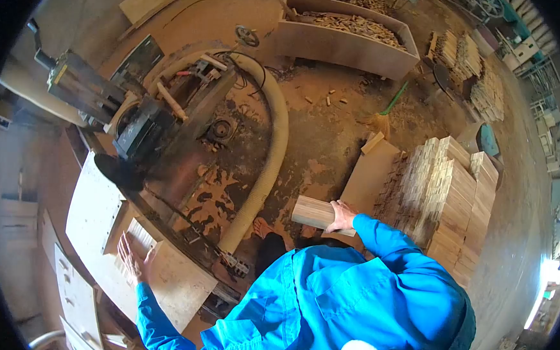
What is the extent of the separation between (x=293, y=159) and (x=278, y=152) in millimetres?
135

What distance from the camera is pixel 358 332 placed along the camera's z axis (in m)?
0.162

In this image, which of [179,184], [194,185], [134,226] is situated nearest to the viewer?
[134,226]

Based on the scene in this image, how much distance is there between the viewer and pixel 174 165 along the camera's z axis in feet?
3.675

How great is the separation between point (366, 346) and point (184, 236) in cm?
95.2

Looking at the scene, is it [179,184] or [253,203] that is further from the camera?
[253,203]

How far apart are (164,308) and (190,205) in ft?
3.235

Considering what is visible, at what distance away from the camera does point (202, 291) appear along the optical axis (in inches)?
21.45

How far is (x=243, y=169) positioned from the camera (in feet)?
4.965

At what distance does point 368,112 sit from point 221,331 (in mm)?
1851

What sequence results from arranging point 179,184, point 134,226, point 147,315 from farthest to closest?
point 179,184, point 134,226, point 147,315

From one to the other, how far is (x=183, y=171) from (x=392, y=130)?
1787 millimetres

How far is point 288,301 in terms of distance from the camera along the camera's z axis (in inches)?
11.61

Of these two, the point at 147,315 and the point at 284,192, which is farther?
the point at 284,192

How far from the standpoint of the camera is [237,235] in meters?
1.384

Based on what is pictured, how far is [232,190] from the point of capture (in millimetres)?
1507

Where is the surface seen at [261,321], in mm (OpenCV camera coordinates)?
(-32, 239, 258)

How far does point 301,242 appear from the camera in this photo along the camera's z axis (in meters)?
1.400

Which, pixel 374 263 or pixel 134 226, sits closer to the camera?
pixel 374 263

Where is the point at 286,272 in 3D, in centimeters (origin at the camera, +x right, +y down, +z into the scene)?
(1.4, 21.4, 39.9)

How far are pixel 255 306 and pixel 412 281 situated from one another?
0.273 m

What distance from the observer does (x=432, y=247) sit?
0.612m

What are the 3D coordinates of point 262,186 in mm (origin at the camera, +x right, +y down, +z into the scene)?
(-132, 84, 1468)
